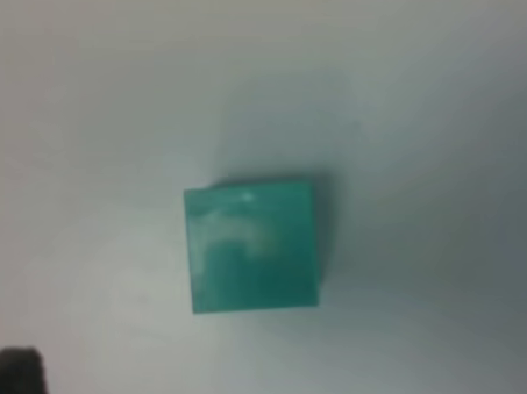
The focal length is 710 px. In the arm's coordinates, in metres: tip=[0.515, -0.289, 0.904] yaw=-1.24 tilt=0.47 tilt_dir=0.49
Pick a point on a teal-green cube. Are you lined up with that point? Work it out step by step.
Teal-green cube: at (251, 248)
Going straight down, the gripper lands at: (329, 302)
Gap right in the picture ~ -0.024 m
Gap up in the picture ~ 0.020 m
Picture right, in the arm's axes = (cos(yaw), sin(yaw)) = (cos(-1.24), sin(-1.24)) = (0.325, -0.946)
Picture up, in the arm's axes = (-sin(yaw), cos(yaw)) = (0.946, 0.325)
Move = gap right * picture right + gap up * picture up = -0.024 * (0.325, -0.946) + 0.020 * (0.946, 0.325) = (0.011, 0.029) m
Target = tip + move = (0.515, -0.289) + (0.011, 0.029) = (0.526, -0.260) m
Length of the move = sqrt(0.011**2 + 0.029**2) = 0.031 m
Lined up (within 0.02 m)? 0.031 >= 0.02, so no
